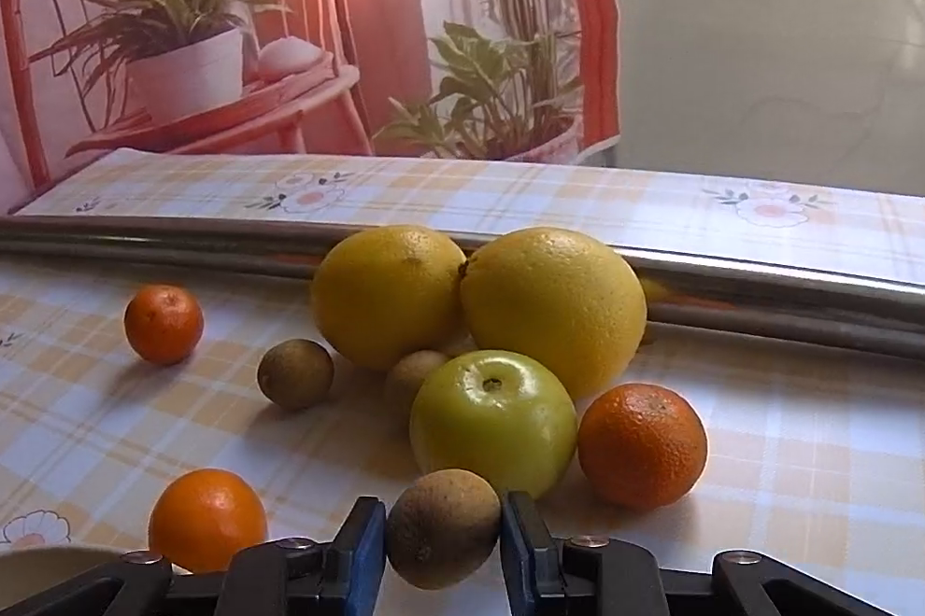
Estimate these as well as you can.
> Determine whether the brown kiwi at pixel column 446, row 519 is narrower than 6 cm.
yes
